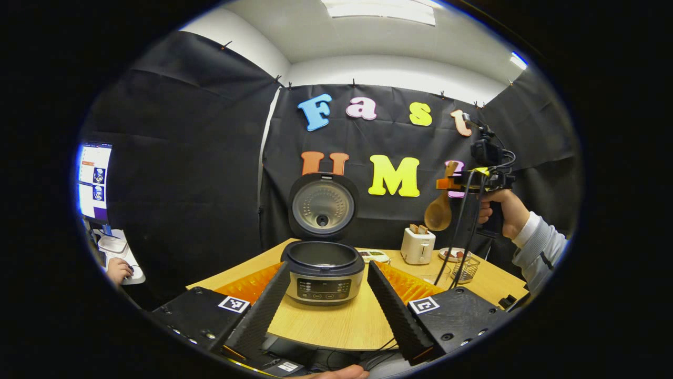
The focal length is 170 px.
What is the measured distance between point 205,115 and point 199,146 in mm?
219

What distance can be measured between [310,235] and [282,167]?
0.738m

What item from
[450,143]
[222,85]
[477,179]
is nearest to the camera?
[477,179]

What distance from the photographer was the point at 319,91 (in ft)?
3.745

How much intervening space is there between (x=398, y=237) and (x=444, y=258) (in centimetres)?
37.8

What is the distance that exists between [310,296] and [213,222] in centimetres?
83.5

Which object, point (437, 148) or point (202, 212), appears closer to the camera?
point (202, 212)

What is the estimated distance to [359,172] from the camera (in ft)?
3.602

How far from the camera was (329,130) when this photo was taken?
1135mm

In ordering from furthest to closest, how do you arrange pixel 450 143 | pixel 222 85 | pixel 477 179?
pixel 450 143
pixel 222 85
pixel 477 179

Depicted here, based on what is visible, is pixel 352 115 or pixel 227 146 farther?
pixel 352 115

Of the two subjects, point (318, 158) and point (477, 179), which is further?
point (318, 158)

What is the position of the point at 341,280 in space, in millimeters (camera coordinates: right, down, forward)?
(14, 227, 330)

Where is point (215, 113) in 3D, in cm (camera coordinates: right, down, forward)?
(-72.3, -53.2, 71.7)

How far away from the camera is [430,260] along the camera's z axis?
646mm

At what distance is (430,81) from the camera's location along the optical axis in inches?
42.51

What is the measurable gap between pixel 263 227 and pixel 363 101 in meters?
1.307

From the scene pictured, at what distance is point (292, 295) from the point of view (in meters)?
0.337

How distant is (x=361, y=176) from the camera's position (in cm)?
109.4

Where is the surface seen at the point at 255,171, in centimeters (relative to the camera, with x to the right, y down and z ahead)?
(-55.5, -15.9, 106.4)

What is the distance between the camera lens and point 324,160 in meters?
1.123

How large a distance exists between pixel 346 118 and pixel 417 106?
0.590m

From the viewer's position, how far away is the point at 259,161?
1.089 m
